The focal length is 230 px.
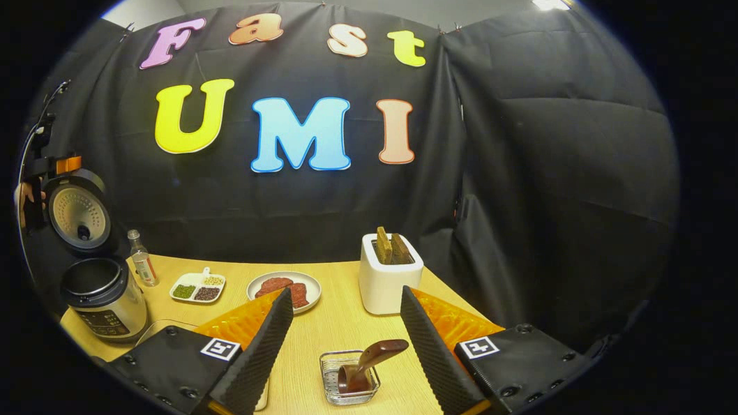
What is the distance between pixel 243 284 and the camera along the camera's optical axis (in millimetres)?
564

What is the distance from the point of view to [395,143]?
94.4 centimetres

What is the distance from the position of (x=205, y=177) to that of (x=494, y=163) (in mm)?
1151

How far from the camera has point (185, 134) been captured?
580 millimetres

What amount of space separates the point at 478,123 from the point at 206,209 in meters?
1.22

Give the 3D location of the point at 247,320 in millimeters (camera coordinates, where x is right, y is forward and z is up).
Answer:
(-60, 89, -67)

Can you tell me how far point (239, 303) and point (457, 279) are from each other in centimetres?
90.0

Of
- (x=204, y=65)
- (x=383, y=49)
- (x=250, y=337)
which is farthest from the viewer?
(x=383, y=49)

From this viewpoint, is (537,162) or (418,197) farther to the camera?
(418,197)

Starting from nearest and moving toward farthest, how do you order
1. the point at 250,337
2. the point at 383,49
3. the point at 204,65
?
the point at 250,337
the point at 204,65
the point at 383,49

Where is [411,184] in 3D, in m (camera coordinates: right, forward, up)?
(0.201, 1.029, 0.119)

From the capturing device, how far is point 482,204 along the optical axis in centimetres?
90.1

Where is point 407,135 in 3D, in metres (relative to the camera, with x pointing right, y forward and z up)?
(0.182, 0.966, 0.366)

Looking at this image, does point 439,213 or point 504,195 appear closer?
point 504,195

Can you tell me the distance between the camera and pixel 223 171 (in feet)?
2.28

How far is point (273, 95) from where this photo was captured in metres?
0.71

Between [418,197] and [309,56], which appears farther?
[418,197]

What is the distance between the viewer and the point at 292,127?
2.513 feet

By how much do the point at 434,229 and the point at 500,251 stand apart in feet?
1.18

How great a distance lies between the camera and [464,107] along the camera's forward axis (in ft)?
3.01

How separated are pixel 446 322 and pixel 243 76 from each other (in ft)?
3.27

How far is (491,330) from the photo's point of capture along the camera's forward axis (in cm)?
8.1

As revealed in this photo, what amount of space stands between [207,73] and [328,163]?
700mm
